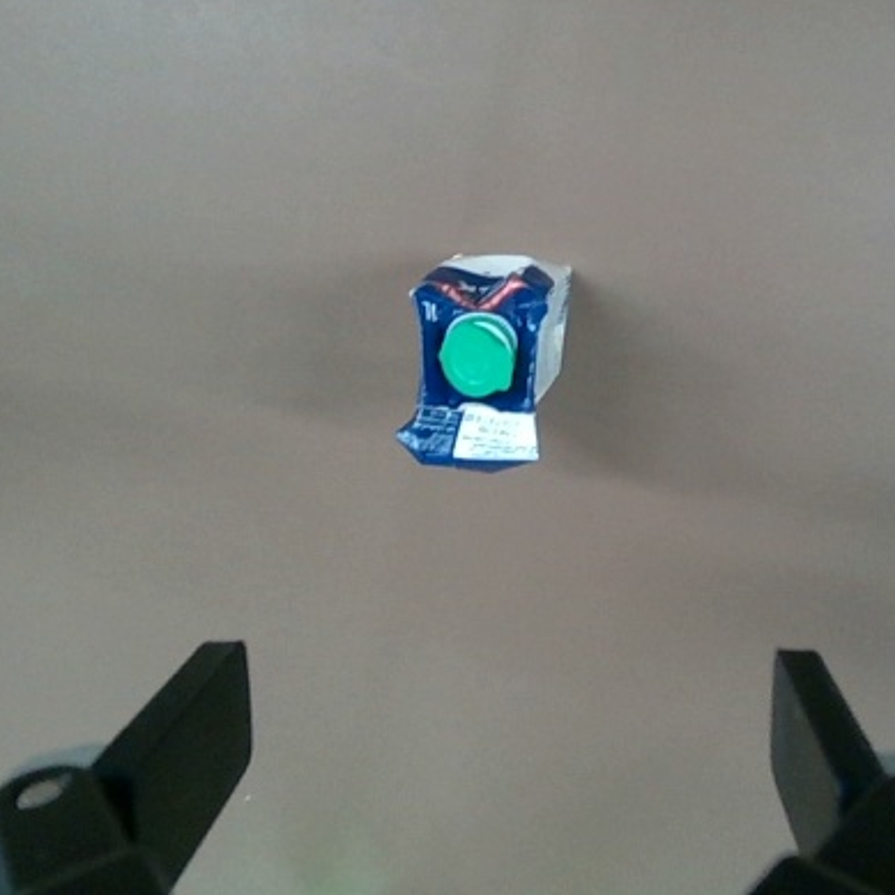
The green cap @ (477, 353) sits 22 cm from the gripper's fingertips.
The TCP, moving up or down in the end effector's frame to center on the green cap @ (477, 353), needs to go 3 cm up.
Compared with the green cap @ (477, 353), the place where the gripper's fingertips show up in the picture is lower.
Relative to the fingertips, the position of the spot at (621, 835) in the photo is lower.
